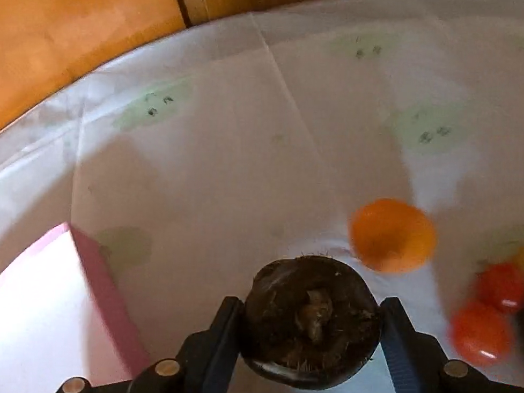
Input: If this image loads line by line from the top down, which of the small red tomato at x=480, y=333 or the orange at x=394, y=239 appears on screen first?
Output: the orange
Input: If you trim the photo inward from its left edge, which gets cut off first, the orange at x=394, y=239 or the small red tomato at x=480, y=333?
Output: the orange
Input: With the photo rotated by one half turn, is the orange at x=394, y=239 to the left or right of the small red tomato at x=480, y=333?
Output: right
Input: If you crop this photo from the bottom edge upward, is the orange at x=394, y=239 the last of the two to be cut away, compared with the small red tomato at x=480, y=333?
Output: yes
